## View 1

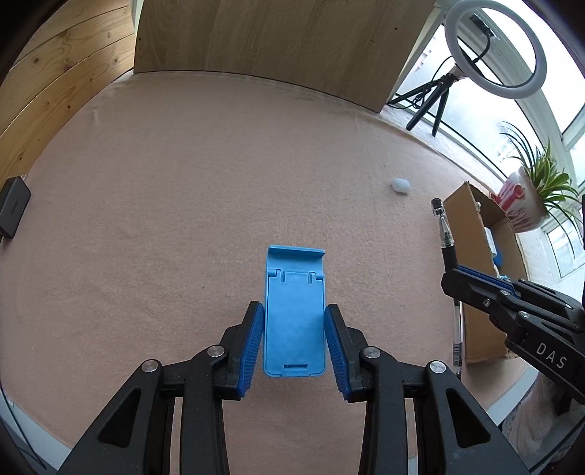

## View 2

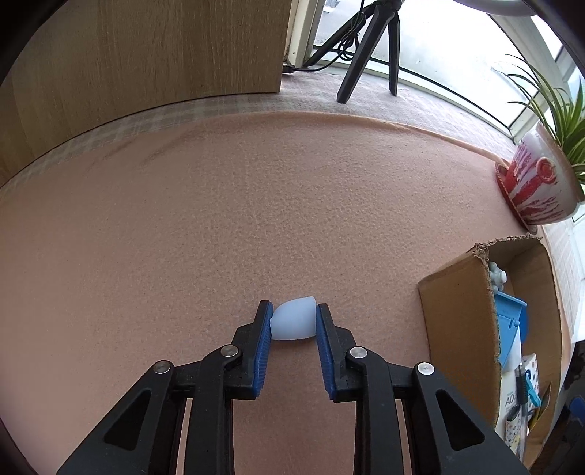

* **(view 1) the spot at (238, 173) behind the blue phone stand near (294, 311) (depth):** 9.6 centimetres.
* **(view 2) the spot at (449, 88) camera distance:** 35.9 centimetres.
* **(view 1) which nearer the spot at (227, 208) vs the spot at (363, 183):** The spot at (227, 208).
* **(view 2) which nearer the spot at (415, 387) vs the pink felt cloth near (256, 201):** The spot at (415, 387).
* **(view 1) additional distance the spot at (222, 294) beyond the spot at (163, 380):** 9.9 centimetres.
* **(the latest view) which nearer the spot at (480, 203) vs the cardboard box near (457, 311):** The cardboard box near (457, 311).
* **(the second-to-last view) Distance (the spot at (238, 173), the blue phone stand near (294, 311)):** 15.7 centimetres.
